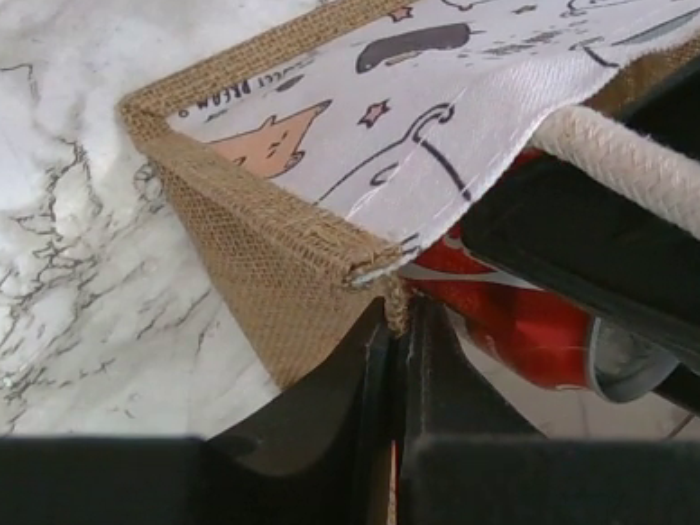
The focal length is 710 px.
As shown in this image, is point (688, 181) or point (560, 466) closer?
point (560, 466)

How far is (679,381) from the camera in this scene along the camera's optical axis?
0.167 meters

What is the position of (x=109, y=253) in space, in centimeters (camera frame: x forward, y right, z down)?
(24.9, -8.0, -0.3)

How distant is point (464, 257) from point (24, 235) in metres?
0.150

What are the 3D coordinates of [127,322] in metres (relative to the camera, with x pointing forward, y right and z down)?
(0.259, -0.077, 0.020)

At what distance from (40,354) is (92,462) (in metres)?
0.233

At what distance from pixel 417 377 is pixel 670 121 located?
0.204 ft

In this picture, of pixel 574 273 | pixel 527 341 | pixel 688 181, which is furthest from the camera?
pixel 527 341

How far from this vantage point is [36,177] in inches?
9.09

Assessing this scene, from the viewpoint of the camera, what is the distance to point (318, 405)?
9.1 cm

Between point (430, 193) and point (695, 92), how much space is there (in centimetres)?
4.9

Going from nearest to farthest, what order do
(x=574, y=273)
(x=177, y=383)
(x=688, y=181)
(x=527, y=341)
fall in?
(x=688, y=181) → (x=574, y=273) → (x=527, y=341) → (x=177, y=383)

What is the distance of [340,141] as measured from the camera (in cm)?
16.8

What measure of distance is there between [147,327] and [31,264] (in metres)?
0.044

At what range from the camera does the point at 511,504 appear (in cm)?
3.2

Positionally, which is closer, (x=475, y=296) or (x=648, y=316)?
(x=648, y=316)

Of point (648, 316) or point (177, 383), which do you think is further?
point (177, 383)

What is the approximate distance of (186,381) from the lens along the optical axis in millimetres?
277

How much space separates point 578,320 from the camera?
13.9cm

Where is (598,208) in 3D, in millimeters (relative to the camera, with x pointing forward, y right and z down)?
(119, 43, -9)

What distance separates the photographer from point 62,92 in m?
0.226

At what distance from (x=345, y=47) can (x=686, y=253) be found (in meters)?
0.161

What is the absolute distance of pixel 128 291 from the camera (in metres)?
0.256
